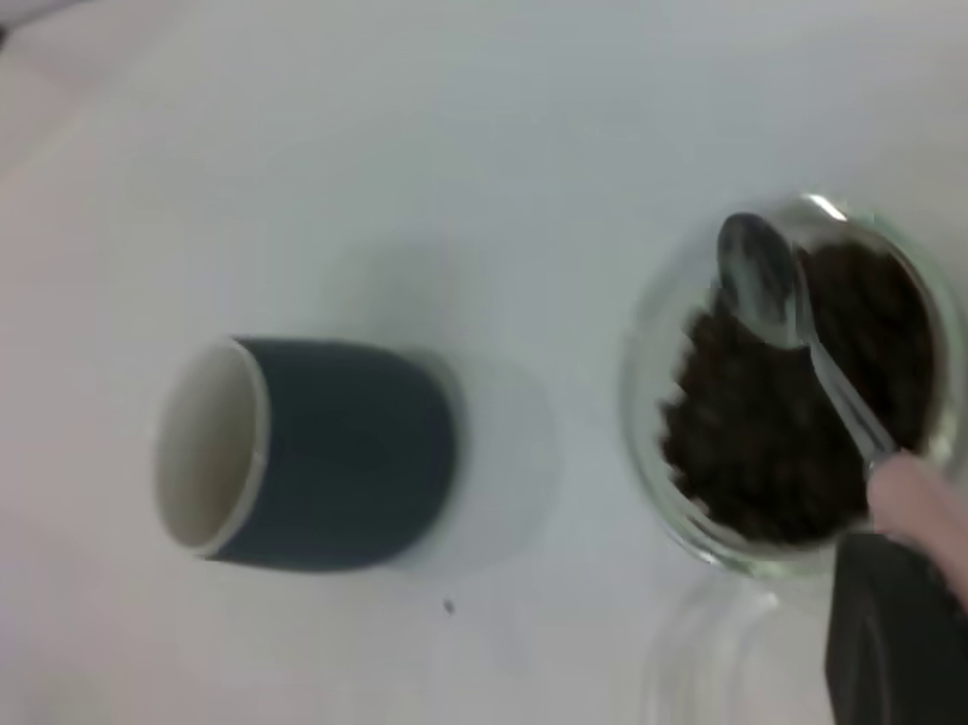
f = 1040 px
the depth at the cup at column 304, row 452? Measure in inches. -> 13.9 inches
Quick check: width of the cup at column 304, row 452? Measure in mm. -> 112 millimetres
